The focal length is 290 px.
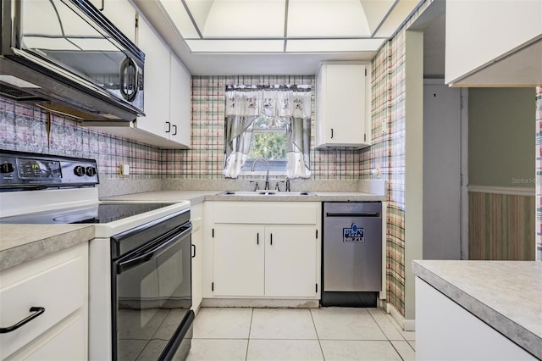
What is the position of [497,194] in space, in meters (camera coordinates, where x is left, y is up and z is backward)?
(-2.33, -0.14, -2.97)

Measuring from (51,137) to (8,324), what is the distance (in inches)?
47.9

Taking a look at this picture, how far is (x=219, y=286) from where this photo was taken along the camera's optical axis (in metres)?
2.32

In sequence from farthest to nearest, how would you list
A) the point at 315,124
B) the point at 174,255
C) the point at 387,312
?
the point at 315,124
the point at 387,312
the point at 174,255

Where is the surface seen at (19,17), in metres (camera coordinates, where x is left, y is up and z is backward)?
(0.75, 0.49, -0.87)

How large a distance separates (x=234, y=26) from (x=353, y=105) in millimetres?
1232

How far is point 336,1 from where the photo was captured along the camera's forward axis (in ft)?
7.45

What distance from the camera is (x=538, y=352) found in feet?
1.28

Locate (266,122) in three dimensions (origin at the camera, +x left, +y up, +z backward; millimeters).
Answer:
(50, 622, -3096)

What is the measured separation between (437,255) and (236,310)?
8.27 feet

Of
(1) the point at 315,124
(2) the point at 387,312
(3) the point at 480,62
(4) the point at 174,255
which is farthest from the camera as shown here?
(1) the point at 315,124

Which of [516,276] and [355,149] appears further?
[355,149]

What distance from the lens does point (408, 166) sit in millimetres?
2027

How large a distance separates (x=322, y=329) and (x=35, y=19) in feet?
7.25

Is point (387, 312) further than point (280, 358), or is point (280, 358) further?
point (387, 312)

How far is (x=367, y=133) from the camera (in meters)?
2.66

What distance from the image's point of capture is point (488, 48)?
583 mm

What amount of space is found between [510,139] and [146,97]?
3356mm

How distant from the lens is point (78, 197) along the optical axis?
5.10ft

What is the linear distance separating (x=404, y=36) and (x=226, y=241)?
2017 mm

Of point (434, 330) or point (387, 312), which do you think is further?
point (387, 312)

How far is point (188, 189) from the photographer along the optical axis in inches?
118

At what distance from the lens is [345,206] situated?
2.33 metres
